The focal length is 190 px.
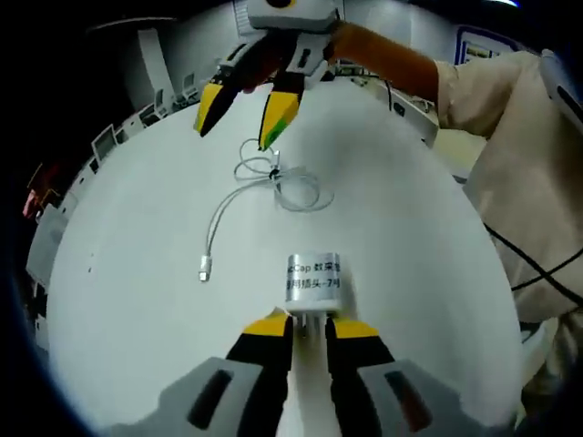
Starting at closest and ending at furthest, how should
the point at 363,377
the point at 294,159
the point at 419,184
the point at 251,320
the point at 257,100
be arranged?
1. the point at 363,377
2. the point at 251,320
3. the point at 419,184
4. the point at 294,159
5. the point at 257,100

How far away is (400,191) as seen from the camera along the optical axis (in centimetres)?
19.6

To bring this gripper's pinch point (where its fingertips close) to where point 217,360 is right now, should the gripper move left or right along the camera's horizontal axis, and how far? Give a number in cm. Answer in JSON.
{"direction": "left", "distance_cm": 3.1}

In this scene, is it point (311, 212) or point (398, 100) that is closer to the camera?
point (311, 212)

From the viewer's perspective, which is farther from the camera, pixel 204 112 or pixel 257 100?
pixel 257 100

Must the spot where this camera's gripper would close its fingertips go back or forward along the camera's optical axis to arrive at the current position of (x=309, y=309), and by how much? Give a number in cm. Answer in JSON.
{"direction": "back", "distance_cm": 2.4}

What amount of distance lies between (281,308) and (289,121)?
0.14m

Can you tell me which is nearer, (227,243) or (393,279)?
(393,279)

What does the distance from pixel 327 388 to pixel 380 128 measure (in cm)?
35.5

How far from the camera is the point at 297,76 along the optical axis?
0.12m

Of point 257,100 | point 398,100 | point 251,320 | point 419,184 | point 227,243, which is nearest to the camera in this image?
point 251,320

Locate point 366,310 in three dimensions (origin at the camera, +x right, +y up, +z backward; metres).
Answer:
(0.047, -0.065, -0.131)

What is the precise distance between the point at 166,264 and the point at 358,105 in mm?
452

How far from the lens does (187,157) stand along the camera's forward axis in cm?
29.5

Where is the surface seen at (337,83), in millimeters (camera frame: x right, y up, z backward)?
(104, 458, -491)

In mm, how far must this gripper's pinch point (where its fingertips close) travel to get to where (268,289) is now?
37

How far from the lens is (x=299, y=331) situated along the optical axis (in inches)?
4.99

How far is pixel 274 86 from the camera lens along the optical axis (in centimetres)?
12.4

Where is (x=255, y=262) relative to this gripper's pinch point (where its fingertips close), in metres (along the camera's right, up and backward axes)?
(-0.041, 0.017, -0.039)

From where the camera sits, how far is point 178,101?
8.597 ft

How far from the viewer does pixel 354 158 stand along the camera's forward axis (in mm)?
235

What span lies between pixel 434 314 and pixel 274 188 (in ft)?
0.67

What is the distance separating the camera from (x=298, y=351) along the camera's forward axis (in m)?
0.12

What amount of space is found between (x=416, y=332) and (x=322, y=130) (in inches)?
11.79

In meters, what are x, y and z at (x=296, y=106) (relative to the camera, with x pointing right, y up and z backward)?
(-0.007, 0.092, -0.129)

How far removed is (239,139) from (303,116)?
0.425 ft

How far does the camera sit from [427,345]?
10.5 centimetres
